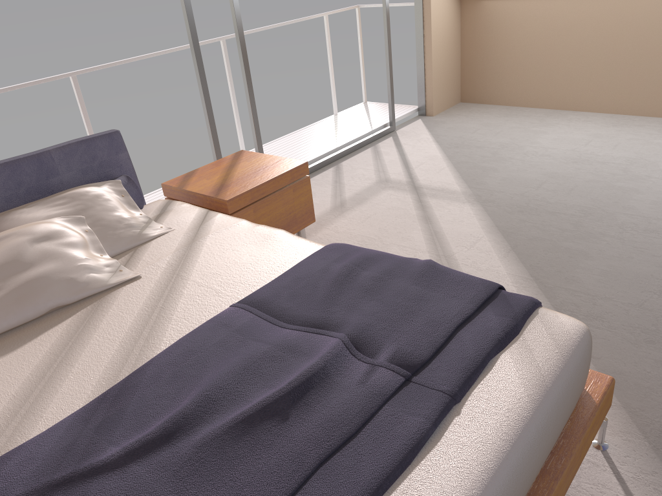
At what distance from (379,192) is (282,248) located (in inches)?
80.0

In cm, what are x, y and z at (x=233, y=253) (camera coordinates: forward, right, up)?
(236, -40, -2)

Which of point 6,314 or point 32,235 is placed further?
point 32,235

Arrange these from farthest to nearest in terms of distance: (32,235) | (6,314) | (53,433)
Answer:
1. (32,235)
2. (6,314)
3. (53,433)

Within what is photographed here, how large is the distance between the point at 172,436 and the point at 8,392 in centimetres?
64

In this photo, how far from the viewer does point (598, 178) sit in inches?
159

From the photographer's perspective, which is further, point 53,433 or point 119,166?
point 119,166

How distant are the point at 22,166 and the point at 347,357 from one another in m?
1.85

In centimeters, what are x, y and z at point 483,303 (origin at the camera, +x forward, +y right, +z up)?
(184, 49, -18)

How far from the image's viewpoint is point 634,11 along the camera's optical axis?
16.0 feet

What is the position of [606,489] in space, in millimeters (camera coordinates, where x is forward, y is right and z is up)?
(1849, 889, -781)

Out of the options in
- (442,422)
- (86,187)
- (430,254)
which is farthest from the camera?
(430,254)

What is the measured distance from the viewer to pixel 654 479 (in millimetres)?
1865

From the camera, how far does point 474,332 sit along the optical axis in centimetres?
170

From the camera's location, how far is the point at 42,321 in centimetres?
204

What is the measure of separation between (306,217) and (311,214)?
5 centimetres

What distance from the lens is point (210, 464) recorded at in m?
1.33

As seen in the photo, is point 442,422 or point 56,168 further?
point 56,168

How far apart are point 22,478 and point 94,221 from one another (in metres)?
1.33

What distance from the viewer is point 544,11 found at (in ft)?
17.5

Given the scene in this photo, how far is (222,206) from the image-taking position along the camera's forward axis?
9.63 feet

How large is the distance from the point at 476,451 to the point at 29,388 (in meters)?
1.30

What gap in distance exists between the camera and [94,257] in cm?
230
